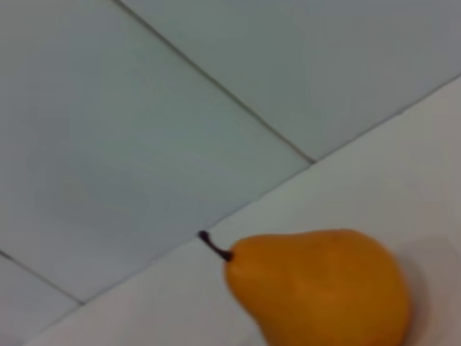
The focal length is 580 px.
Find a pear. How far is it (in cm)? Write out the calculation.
Position in the image: (324, 292)
Opposite edges: (231, 292), (409, 292)
Span in the image = 409 - 231 = 178 px
Physical span ≈ 7.9 cm
Depth = focal length × physical span / span in the image = 580 × 7.9 / 178 = 25.7 cm
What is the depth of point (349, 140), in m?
0.416
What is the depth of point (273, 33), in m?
0.371
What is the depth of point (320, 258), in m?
0.264
